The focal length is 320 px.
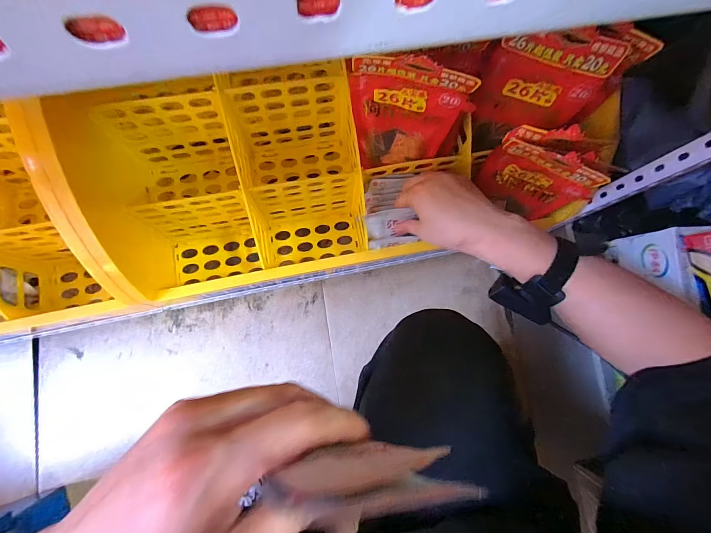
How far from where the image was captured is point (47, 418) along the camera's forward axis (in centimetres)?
63.2

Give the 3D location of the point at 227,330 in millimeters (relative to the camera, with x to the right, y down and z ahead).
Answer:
(-278, 139, 696)

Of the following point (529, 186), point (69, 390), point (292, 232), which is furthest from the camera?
point (69, 390)

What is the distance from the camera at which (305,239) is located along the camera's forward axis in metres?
0.543

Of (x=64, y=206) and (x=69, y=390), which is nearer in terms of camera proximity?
(x=64, y=206)

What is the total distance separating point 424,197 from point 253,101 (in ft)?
0.810

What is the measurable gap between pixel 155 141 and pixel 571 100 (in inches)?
20.59

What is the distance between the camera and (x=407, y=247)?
50.6cm

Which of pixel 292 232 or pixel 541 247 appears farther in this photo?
pixel 292 232

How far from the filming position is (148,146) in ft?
1.432

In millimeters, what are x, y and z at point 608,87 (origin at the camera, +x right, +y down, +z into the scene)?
(281, -199, 356)

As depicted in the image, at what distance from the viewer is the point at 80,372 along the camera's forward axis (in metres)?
0.646

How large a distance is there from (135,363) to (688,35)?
0.973 metres

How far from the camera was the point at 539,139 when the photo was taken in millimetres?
369

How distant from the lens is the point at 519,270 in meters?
0.339

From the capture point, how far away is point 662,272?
1.331ft

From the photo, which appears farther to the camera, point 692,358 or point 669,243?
point 669,243

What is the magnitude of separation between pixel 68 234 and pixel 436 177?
0.401 m

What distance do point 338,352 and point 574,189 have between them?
1.725 ft

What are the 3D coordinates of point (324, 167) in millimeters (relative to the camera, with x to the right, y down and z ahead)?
(-49, -157, 507)

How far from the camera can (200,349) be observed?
0.682 meters

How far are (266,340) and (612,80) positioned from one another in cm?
69.3

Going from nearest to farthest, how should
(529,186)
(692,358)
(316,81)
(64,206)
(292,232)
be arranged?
(692,358)
(64,206)
(316,81)
(529,186)
(292,232)
